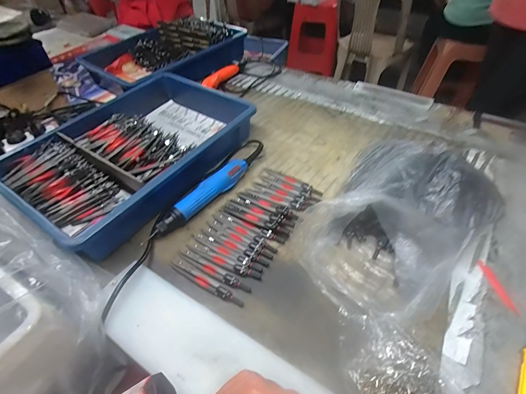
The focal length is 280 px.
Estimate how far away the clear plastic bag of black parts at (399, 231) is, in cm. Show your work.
Endpoints: (446, 149), (338, 301)
True size ≈ 28.1 cm
Size in the image = √((446 − 338)² + (301 − 149)²) = 186 px
Depth = focal length × true size ÷ size in the image = 280 × 28.1 ÷ 186 = 42.3 cm
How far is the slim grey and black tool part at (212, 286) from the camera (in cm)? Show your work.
Endpoints: (173, 263), (243, 306)
True size ≈ 11.8 cm
Size in the image = √((243 − 173)² + (306 − 263)²) = 82 px
Depth = focal length × true size ÷ size in the image = 280 × 11.8 ÷ 82 = 40.3 cm
